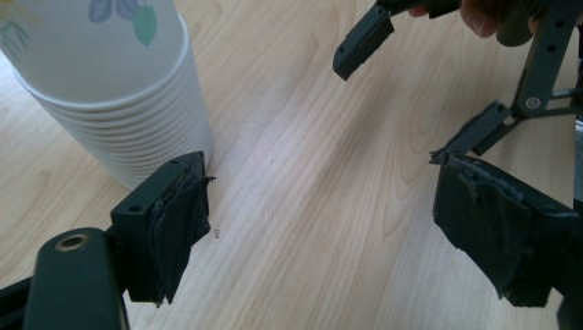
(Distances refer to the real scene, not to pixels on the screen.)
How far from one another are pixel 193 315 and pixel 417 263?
14.4 centimetres

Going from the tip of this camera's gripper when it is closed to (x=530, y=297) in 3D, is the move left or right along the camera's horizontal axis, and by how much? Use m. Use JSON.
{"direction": "right", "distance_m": 0.045}

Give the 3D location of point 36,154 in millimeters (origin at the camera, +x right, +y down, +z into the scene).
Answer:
(-175, -7, 204)

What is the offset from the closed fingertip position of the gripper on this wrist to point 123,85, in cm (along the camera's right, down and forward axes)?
(-7.5, -3.7, 0.2)

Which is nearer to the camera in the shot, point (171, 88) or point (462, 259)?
point (171, 88)

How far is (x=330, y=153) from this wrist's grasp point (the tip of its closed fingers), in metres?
0.12

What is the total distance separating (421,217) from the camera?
211 millimetres

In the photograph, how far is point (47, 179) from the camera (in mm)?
197

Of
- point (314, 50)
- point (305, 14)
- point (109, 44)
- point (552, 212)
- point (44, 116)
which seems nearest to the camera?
point (552, 212)

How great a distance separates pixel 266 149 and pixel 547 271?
0.586ft

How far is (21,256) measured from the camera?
17.4 centimetres

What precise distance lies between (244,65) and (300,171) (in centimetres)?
11.2

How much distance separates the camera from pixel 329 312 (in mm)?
177

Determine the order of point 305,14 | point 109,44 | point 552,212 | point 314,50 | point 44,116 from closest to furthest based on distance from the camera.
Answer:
1. point 552,212
2. point 109,44
3. point 44,116
4. point 314,50
5. point 305,14

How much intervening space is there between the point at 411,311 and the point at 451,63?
232 mm

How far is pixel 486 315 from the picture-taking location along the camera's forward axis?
18.5 centimetres

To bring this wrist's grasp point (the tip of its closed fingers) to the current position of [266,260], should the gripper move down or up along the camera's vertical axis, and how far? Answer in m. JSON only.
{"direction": "down", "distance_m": 0.054}

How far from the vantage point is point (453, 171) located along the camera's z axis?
88 millimetres

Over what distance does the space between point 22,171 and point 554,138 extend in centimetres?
41.7

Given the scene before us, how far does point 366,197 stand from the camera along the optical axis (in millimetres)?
214

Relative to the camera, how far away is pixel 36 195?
0.19m

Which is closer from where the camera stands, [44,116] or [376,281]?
[376,281]

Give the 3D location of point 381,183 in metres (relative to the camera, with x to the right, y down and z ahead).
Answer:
(0.068, 0.014, 0.220)

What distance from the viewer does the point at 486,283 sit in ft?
0.64

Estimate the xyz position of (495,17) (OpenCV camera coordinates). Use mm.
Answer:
(116, -83, 166)

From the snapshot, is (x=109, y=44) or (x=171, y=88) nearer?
(x=109, y=44)
